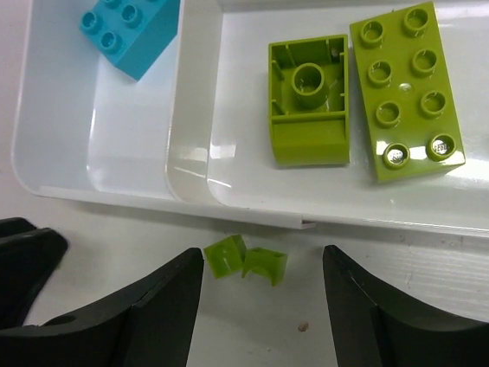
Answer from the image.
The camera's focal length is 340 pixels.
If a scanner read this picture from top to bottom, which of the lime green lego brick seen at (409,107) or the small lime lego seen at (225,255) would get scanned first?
The lime green lego brick.
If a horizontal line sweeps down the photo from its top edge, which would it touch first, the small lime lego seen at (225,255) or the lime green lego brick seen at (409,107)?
The lime green lego brick.
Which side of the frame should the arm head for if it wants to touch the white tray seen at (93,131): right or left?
Left.
